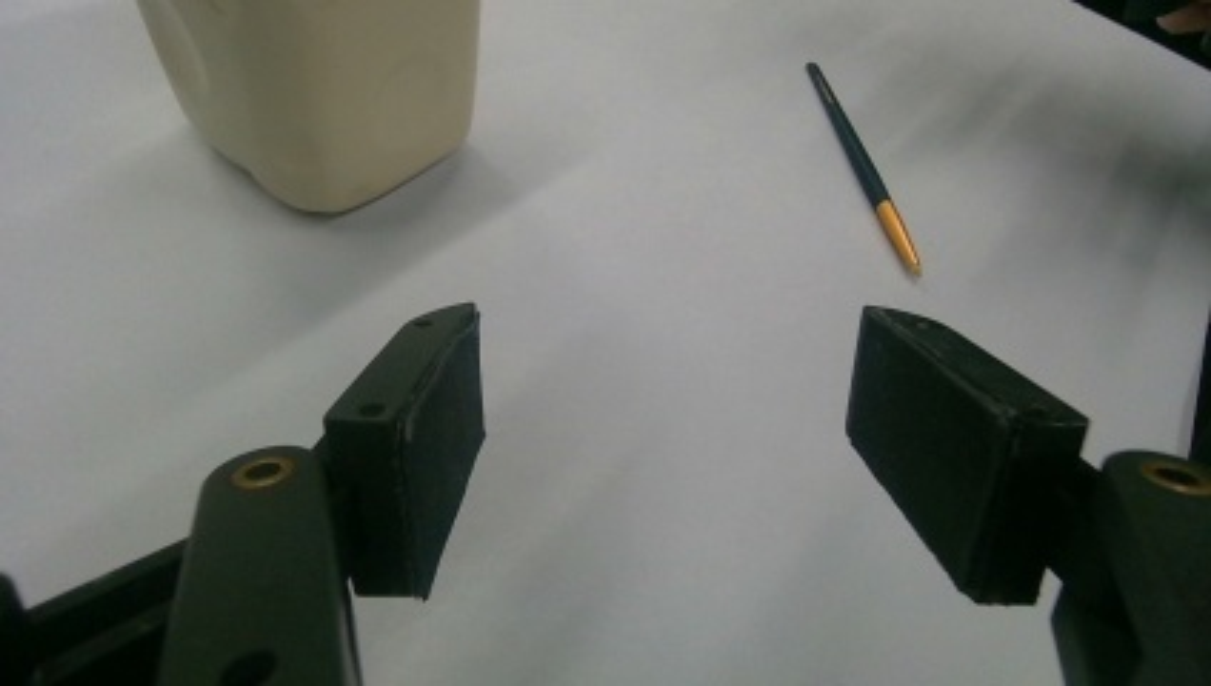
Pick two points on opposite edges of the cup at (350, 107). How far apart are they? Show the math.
Actual span ≈ 9.5 cm
Edge pixels: (181, 107), (472, 107)
Span in the image = 472 − 181 = 291 px
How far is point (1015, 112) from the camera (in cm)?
36.2
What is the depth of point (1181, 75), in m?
0.43
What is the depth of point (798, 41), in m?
0.36
